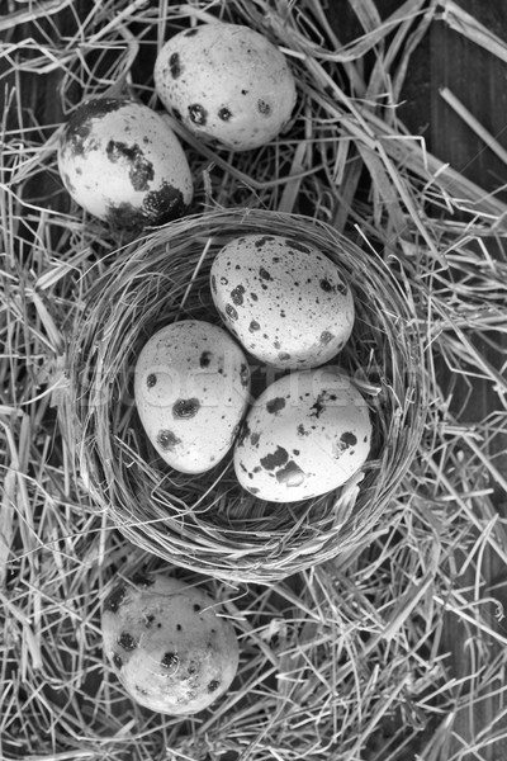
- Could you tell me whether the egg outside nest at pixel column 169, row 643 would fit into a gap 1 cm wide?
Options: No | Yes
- No
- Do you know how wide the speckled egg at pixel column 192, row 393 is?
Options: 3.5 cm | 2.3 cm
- 2.3 cm
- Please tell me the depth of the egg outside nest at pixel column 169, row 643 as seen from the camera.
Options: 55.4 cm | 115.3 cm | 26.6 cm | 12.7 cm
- 26.6 cm
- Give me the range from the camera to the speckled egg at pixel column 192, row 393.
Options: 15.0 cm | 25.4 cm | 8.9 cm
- 25.4 cm
